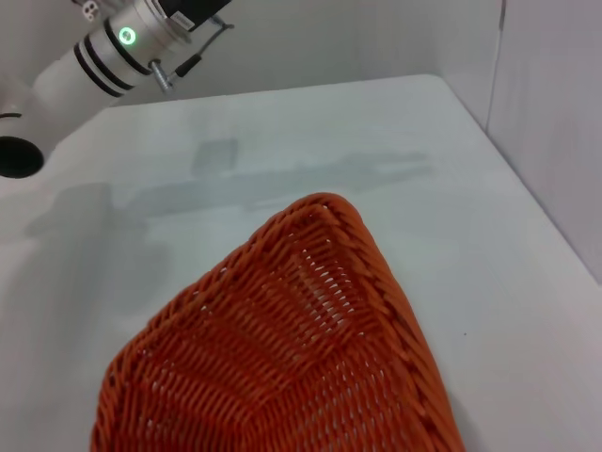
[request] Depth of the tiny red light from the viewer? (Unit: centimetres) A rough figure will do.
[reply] The camera can't see the tiny red light from here.
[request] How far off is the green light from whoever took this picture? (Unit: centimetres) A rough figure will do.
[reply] 46 cm
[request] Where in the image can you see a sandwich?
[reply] I'd need a view that shows the sandwich, and this one doesn't.
